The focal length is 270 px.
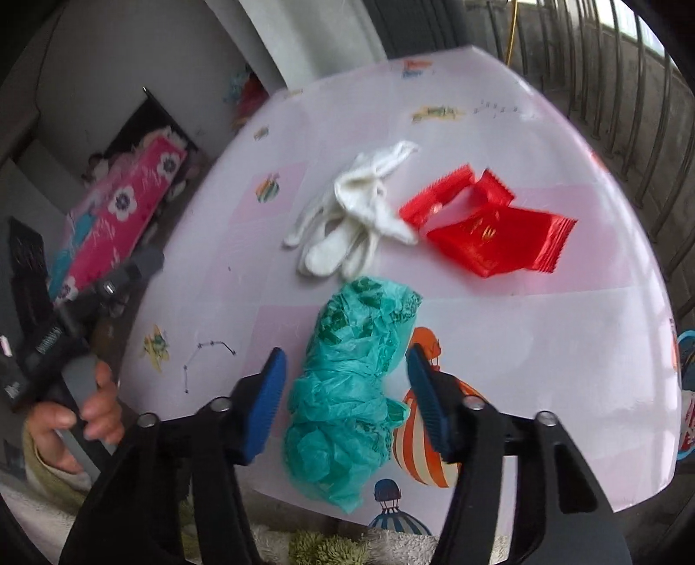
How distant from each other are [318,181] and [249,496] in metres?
0.30

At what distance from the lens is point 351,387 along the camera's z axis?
112mm

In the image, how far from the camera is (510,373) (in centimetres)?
12.2

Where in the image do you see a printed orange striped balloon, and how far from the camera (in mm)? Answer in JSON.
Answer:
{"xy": [419, 448], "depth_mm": 122}

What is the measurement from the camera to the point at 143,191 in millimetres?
1530

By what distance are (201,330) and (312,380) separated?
167 millimetres

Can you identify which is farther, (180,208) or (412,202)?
(180,208)

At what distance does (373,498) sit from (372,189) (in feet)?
0.68

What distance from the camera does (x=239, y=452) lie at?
0.198ft

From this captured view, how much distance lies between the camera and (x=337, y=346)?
0.12m

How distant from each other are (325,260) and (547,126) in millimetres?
288

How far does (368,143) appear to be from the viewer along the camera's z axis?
0.910 feet

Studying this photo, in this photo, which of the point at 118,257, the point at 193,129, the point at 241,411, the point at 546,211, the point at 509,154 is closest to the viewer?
the point at 241,411

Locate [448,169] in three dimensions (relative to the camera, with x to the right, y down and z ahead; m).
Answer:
(0.093, -0.106, 0.212)

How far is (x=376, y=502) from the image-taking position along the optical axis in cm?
11.3

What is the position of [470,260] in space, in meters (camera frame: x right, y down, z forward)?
(0.076, -0.017, 0.151)

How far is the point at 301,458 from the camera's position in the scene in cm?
9.9

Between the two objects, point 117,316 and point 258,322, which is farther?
point 117,316
